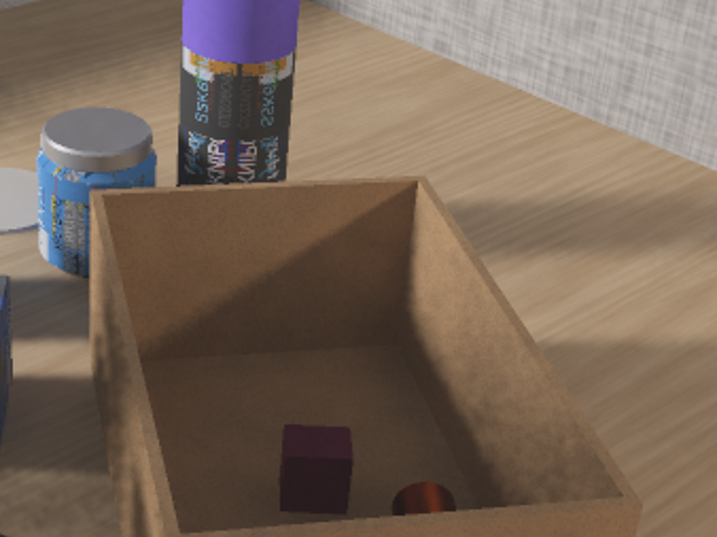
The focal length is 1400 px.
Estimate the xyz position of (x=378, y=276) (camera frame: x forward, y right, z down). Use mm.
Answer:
(867, 12, 5)

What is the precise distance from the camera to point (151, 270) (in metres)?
0.821

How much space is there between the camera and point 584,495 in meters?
0.640

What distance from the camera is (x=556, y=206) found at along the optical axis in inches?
42.86

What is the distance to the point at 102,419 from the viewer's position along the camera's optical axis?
788mm

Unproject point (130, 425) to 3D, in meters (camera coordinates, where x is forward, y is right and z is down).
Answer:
(0.651, -0.107, 0.074)

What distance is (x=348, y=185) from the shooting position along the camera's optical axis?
82.7 cm

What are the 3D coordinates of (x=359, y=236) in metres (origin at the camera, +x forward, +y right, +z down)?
(0.848, 0.000, -0.019)

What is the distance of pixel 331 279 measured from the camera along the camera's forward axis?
2.816 feet

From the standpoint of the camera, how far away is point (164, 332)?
846 millimetres

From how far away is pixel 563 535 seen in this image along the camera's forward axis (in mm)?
597

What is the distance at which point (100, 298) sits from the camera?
0.762m
